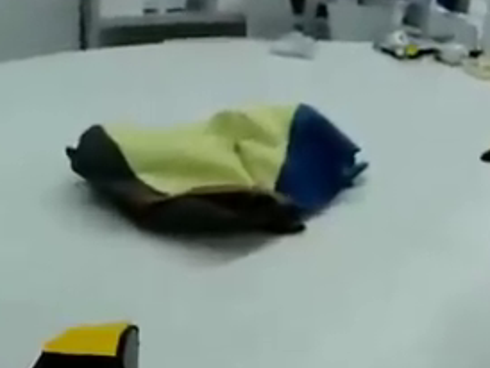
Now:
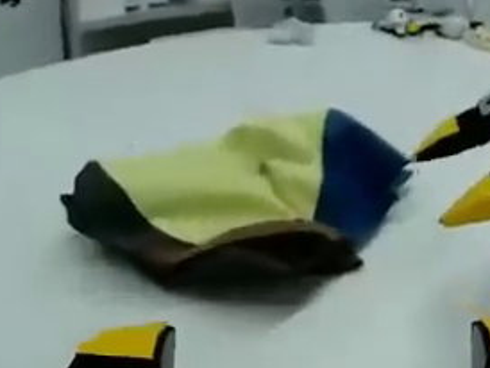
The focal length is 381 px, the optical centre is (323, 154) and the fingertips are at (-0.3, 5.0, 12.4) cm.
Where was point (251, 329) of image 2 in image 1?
[203, 264]
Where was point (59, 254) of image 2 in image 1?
[58, 196]
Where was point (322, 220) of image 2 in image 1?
[280, 191]
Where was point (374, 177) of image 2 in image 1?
[329, 162]
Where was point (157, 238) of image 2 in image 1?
[140, 186]
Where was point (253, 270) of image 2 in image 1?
[212, 219]
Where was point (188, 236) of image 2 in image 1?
[165, 188]
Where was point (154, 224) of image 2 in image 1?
[140, 177]
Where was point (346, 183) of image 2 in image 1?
[304, 164]
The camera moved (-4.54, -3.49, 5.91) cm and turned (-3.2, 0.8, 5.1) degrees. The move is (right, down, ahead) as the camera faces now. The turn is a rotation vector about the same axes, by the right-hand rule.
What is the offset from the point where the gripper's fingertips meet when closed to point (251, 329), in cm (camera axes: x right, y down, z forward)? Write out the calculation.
Same point in image 1: (203, 264)
Lens distortion: too large to triangulate
Depth ~ 22.9 cm
Right of the camera ~ -4.8 cm
Down from the camera ~ 11.6 cm
From the fingertips = (right, down, depth) - fingertips = (-4.8, 11.6, 22.9) - (-0.3, 5.0, 12.4) = (-4.5, 6.6, 10.5) cm
Between the fingers? no
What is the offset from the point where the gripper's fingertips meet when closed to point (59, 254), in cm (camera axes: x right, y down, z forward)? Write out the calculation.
Same point in image 1: (58, 196)
Lens distortion: too large to triangulate
Depth ~ 25.5 cm
Right of the camera ~ -22.2 cm
Down from the camera ~ 8.4 cm
From the fingertips = (right, down, depth) - fingertips = (-22.2, 8.4, 25.5) - (-0.3, 5.0, 12.4) = (-21.9, 3.4, 13.1) cm
Between the fingers? no
